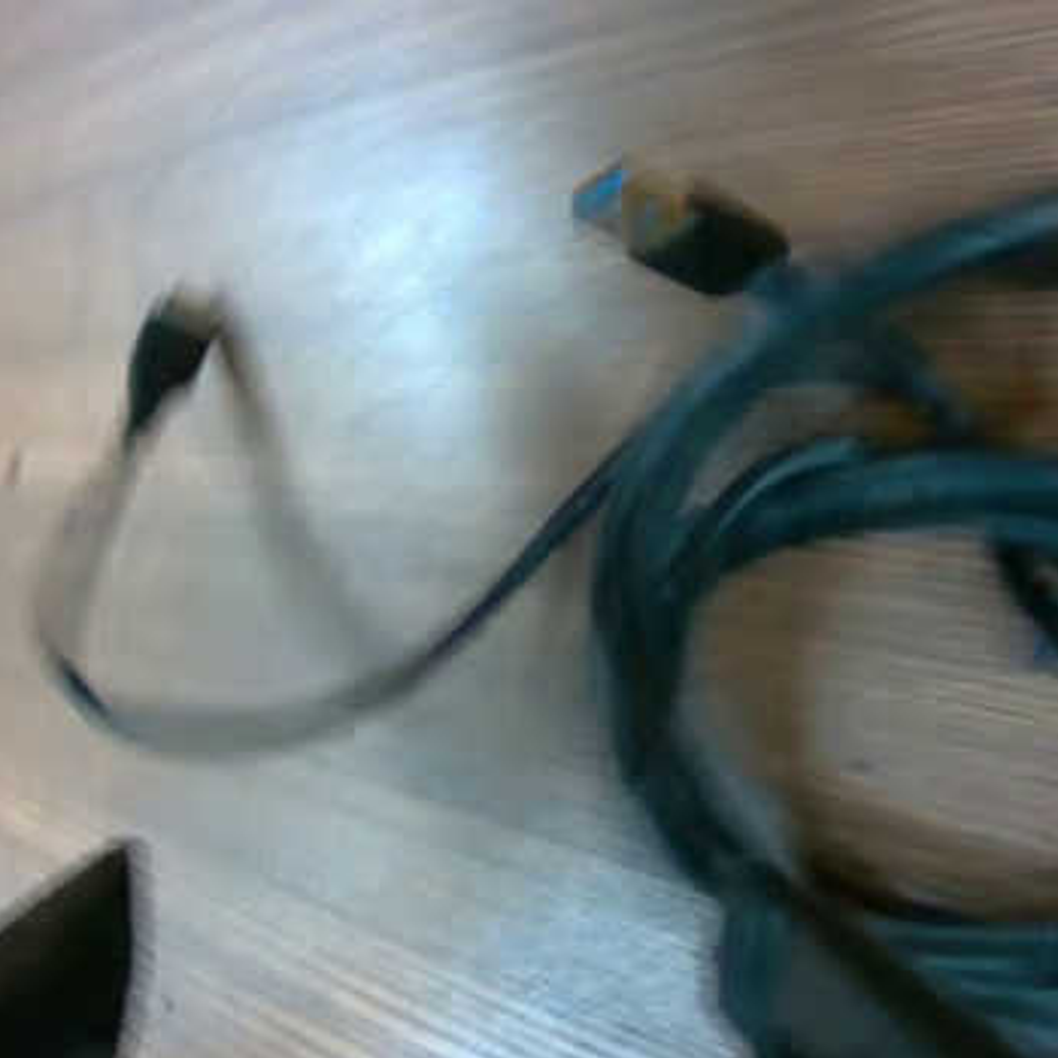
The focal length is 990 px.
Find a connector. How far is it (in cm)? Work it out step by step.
Location: (689, 231)
Opposite edges: (657, 271), (702, 182)
Apparent span = √((702 − 657)² + (271 − 182)²) = 100 px
Actual span ≈ 2.0 cm
Distance from the camera = focal length × actual span ÷ apparent span = 990 × 2.0 ÷ 100 = 19.8 cm
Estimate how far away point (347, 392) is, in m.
0.28
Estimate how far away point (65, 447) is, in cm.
36.4
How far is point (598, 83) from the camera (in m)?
0.22
